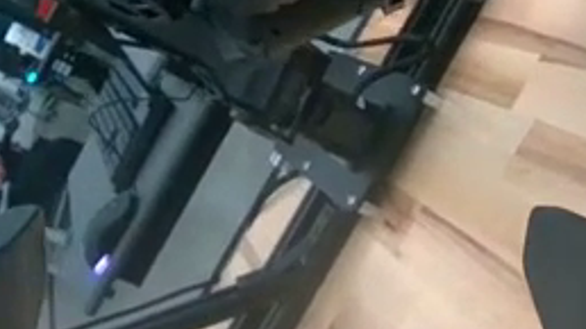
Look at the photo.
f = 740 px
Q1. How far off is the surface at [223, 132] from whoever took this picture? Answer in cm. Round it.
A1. 100 cm

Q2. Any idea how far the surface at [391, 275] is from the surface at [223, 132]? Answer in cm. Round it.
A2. 47 cm

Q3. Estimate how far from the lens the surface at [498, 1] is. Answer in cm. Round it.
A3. 62 cm

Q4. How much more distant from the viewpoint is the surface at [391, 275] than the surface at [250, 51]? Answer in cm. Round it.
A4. 26 cm

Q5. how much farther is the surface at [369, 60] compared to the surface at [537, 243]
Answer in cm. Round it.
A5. 62 cm

